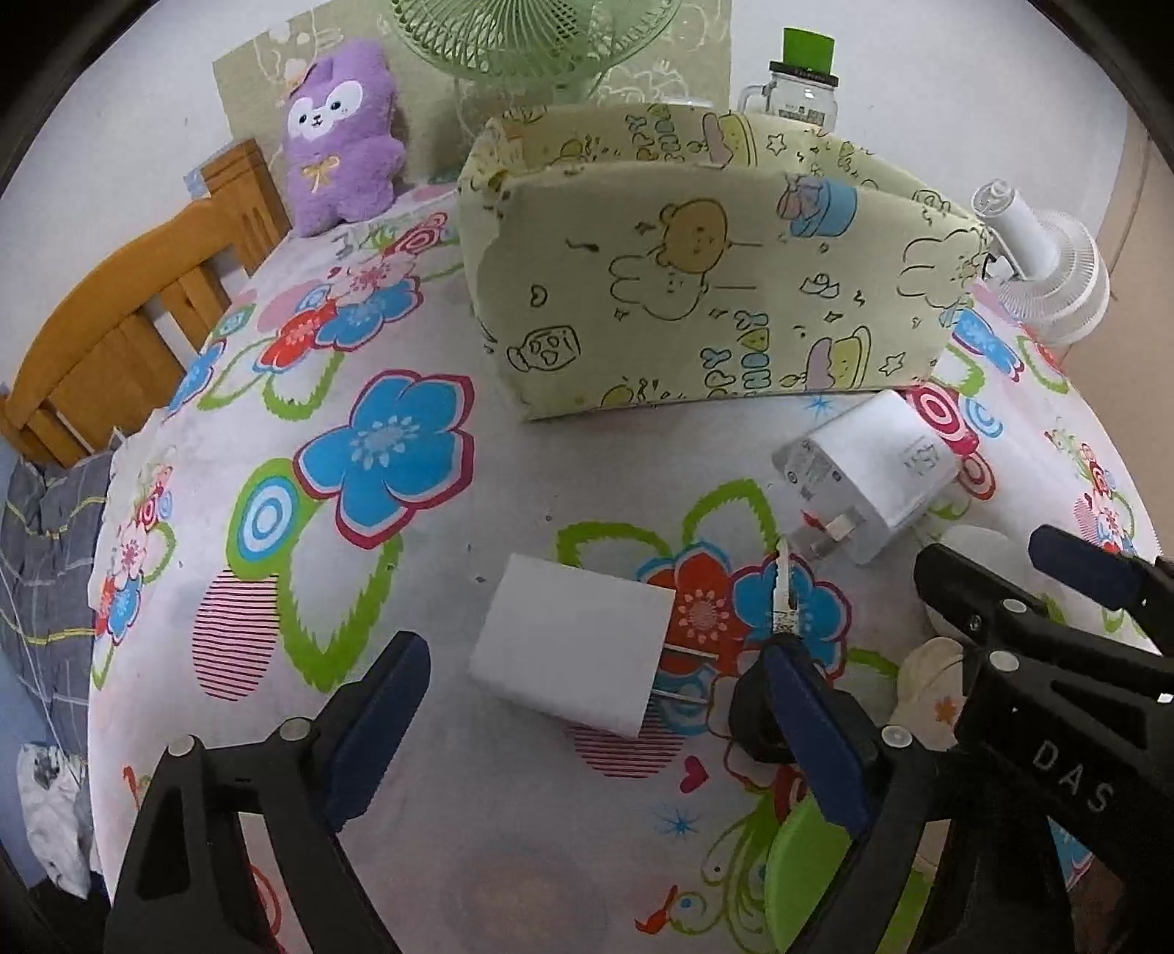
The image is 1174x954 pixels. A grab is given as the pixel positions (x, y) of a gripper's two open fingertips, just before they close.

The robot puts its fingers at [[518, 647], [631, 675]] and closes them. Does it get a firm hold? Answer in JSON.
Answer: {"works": false, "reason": "too_narrow"}

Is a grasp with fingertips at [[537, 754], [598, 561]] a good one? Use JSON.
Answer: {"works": true}

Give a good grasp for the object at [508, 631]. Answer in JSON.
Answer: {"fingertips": [[467, 623], [693, 684]]}

